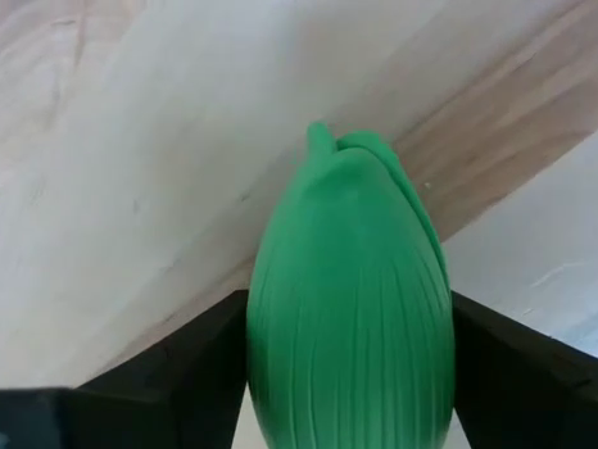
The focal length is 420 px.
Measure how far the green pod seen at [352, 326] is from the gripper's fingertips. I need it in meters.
Around 0.036 meters.
